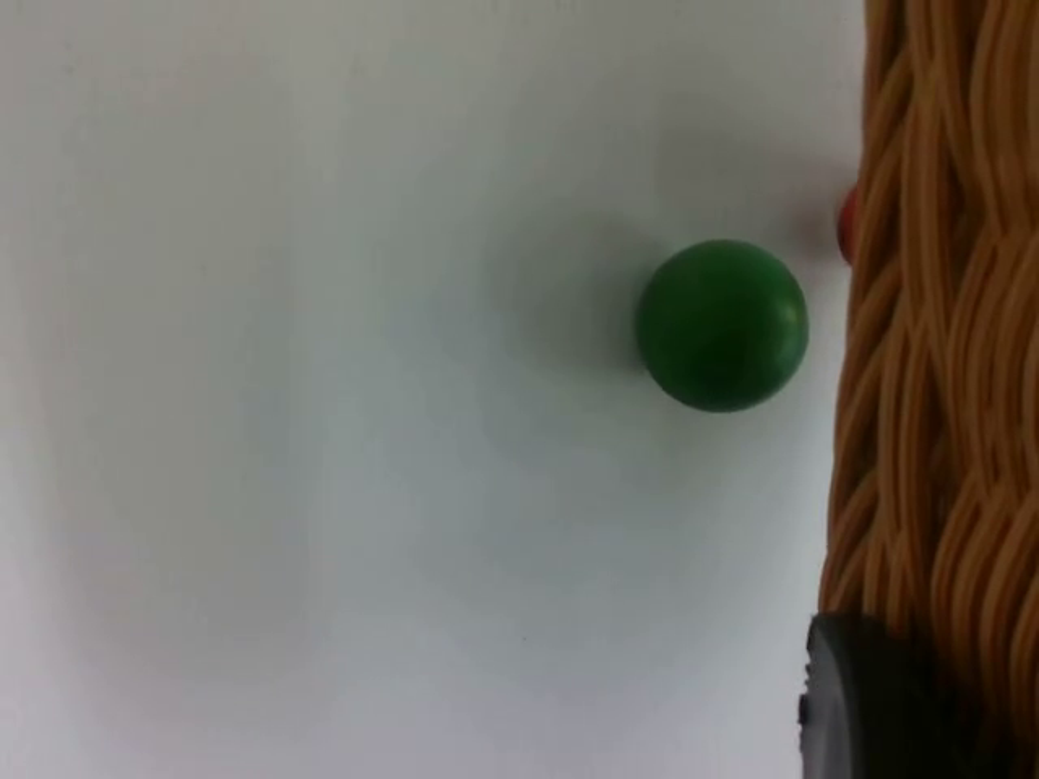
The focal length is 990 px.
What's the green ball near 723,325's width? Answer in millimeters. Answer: 45
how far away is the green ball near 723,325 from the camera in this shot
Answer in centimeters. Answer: 25.4
